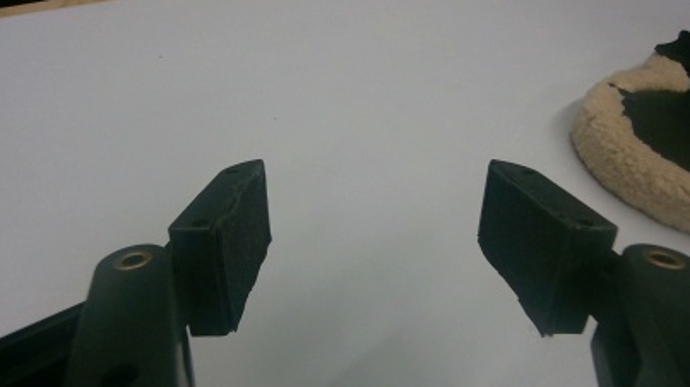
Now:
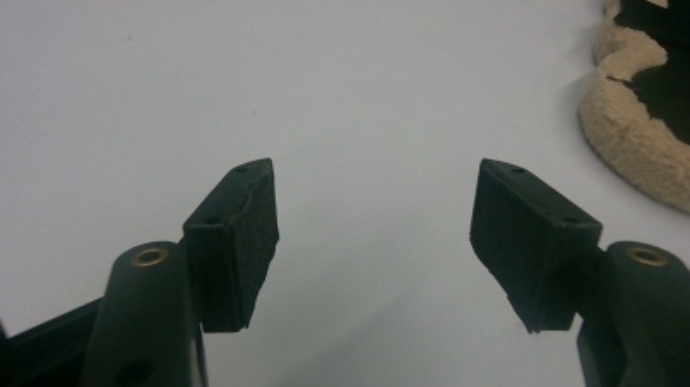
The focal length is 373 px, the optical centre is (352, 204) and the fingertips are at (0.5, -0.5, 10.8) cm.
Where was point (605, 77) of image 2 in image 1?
[604, 83]
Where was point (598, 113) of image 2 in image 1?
[589, 124]
